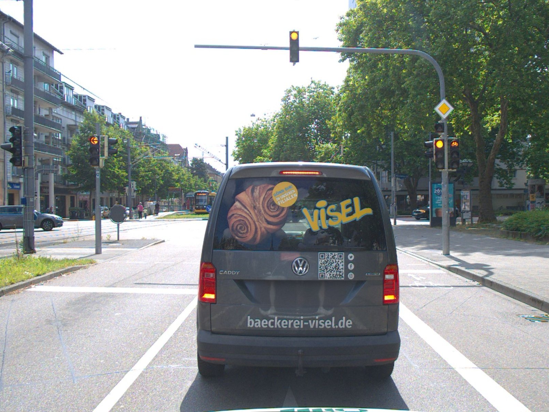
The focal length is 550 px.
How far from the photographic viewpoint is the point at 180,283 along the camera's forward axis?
10.3 metres

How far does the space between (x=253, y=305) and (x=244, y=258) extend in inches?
13.4

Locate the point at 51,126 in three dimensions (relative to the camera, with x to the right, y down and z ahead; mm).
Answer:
(-25065, -8471, 63239)

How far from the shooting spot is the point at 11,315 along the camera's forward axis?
7.47 meters

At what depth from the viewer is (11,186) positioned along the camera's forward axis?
182ft

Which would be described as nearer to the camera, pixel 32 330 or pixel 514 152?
pixel 32 330

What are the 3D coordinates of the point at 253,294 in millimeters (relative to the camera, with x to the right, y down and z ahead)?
(-163, 643, 4247)

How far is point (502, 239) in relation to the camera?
1963cm

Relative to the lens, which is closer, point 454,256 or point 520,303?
point 520,303

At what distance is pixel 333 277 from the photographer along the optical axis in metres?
4.17

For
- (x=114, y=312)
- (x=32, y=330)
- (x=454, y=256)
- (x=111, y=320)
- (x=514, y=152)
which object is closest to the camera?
(x=32, y=330)

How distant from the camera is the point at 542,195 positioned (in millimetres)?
35901

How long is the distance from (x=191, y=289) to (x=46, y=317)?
2872 millimetres

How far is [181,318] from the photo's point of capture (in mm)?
7386

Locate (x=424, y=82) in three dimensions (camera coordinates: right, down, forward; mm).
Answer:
(7272, -5696, 26609)

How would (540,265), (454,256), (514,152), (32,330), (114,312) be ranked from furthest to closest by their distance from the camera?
(514,152) → (454,256) → (540,265) → (114,312) → (32,330)

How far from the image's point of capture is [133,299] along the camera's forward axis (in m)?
8.74

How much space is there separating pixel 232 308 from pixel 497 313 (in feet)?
16.9

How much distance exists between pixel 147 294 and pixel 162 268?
3454 millimetres

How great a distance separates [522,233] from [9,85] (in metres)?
50.6

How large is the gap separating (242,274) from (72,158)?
7349 cm

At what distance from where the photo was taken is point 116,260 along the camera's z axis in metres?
14.3
